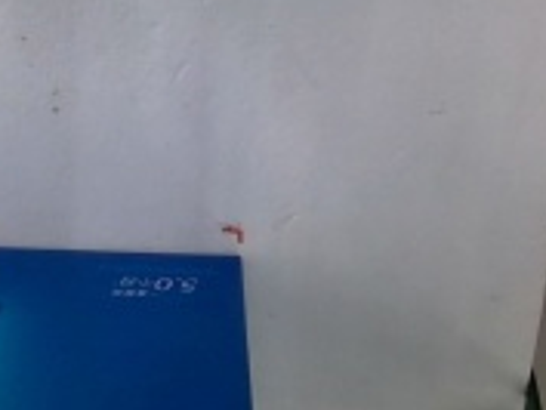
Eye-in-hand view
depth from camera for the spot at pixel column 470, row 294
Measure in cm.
31.8cm

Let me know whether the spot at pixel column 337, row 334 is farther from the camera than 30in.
no

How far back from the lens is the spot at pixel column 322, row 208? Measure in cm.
29.5cm

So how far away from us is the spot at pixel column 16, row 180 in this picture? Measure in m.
0.279m

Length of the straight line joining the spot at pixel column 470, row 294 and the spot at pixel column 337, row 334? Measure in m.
0.063m

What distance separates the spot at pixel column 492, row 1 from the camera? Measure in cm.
26.8cm

